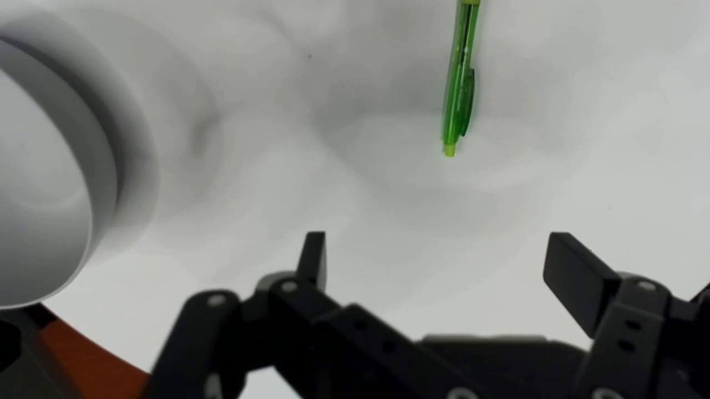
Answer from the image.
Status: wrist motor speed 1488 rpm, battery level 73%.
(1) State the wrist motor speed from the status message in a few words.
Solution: 1488 rpm
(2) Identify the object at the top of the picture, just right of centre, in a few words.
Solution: A green pen
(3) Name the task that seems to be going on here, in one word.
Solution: Grasping
(4) Guess how far the bowl at (102,166) is from the lens. Round it. Spell it out.
Solution: twenty-three centimetres
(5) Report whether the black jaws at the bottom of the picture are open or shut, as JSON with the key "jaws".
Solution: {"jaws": "open"}
(6) Find the depth of pixel (452,208). Round it. Spell it out.
Solution: twenty-eight centimetres
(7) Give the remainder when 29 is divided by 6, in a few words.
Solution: The remainder is 5
